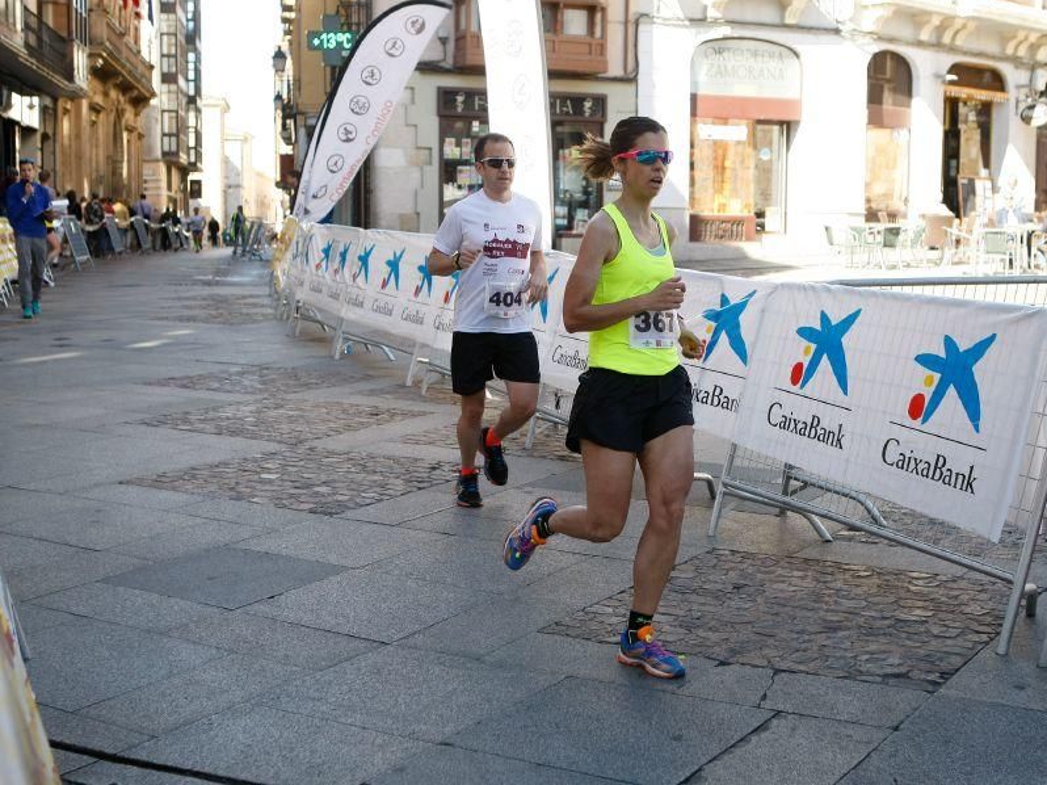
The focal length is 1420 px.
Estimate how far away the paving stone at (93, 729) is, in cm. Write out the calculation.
Edge pixels: (42, 719), (145, 740)
Physical size ≈ 29.4 cm
Size in the image = √((145 - 42)² + (740 - 719)²) = 105 px
Distance = focal length · physical size / size in the image = 1420 · 29.4 / 105 = 397.6 cm
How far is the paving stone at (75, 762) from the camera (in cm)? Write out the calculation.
Edge pixels: (53, 753), (93, 762)
Physical size ≈ 11.1 cm
Size in the image = √((93 - 53)² + (762 - 753)²) = 41 px
Distance = focal length · physical size / size in the image = 1420 · 11.1 / 41 = 384.4 cm
